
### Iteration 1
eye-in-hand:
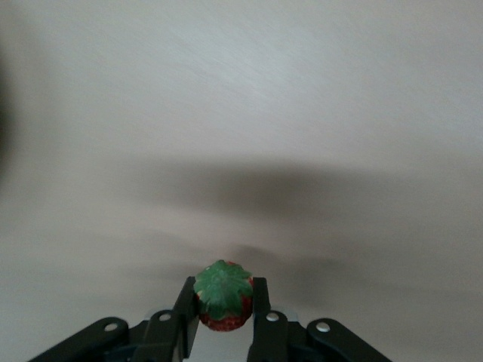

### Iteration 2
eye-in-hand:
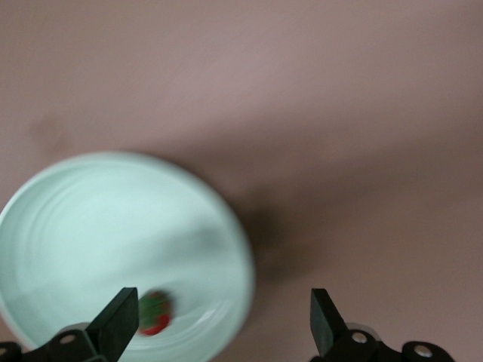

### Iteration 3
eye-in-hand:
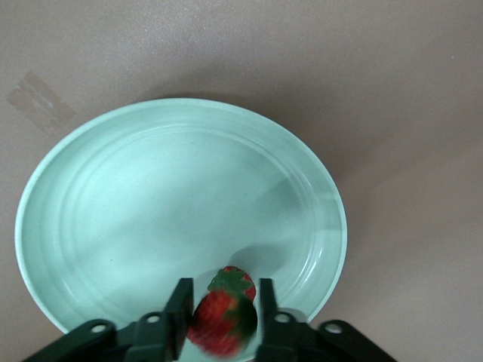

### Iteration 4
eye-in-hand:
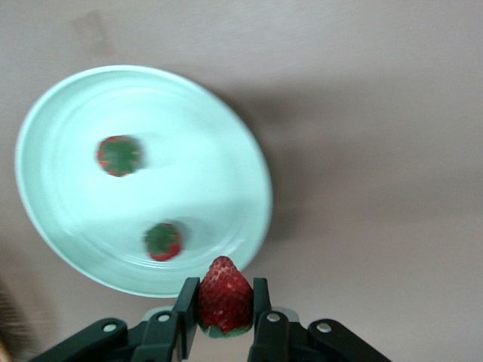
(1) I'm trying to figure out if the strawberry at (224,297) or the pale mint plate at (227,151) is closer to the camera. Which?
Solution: The strawberry.
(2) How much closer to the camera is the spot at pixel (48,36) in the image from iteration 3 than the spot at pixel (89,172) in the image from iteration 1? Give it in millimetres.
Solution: 36 mm.
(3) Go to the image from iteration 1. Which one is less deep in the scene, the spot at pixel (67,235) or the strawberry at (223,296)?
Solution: The strawberry at (223,296).
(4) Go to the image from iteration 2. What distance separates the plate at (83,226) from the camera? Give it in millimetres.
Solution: 234 mm.
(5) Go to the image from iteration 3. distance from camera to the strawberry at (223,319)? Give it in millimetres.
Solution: 139 mm.
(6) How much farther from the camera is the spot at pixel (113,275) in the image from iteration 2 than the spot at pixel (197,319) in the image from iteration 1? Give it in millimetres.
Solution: 94 mm.
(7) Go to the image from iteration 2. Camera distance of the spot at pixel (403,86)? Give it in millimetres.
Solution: 219 mm.
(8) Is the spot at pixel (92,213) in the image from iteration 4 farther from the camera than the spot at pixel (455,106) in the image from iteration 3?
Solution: Yep.
